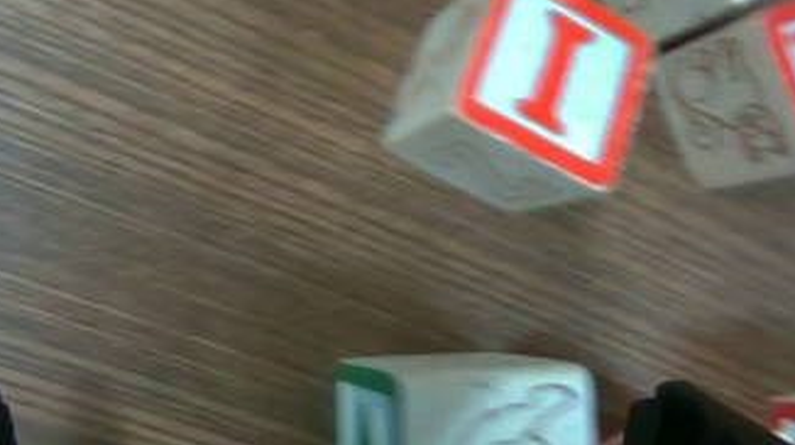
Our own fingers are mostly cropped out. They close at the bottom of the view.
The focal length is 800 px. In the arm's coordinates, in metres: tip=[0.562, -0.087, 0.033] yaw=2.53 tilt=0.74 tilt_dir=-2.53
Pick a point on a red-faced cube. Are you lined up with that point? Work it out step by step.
Red-faced cube: at (786, 86)
Where the gripper would land, going straight down: (256, 400)
Offset right in the picture ~ 0.086 m
Offset up in the picture ~ 0.053 m
Picture right, in the arm's axes = (cos(yaw), sin(yaw)) = (cos(2.53), sin(2.53)) = (-0.819, 0.574)
Picture up, in the arm's axes = (-sin(yaw), cos(yaw)) = (-0.574, -0.819)
Move = offset right * picture right + offset up * picture up = 0.086 * (-0.819, 0.574) + 0.053 * (-0.574, -0.819) = (-0.101, 0.006) m
Target = tip + move = (0.562, -0.087) + (-0.101, 0.006) = (0.461, -0.081) m
Length of the move = sqrt((-0.101)**2 + 0.006**2) = 0.101 m
Lined up (within 0.02 m)? 0.101 >= 0.02, so no
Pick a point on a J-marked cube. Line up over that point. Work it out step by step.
J-marked cube: at (524, 81)
Where the gripper would land, going straight down: (256, 400)
Offset right in the picture ~ 0.034 m
Offset up in the picture ~ 0.049 m
Picture right, in the arm's axes = (cos(yaw), sin(yaw)) = (cos(2.53), sin(2.53)) = (-0.819, 0.574)
Picture up, in the arm's axes = (-sin(yaw), cos(yaw)) = (-0.574, -0.819)
Move = offset right * picture right + offset up * picture up = 0.034 * (-0.819, 0.574) + 0.049 * (-0.574, -0.819) = (-0.056, -0.021) m
Target = tip + move = (0.562, -0.087) + (-0.056, -0.021) = (0.506, -0.108) m
Length of the move = sqrt((-0.056)**2 + (-0.021)**2) = 0.060 m
Lined up to begin with (within 0.02 m)? 0.060 >= 0.02, so no
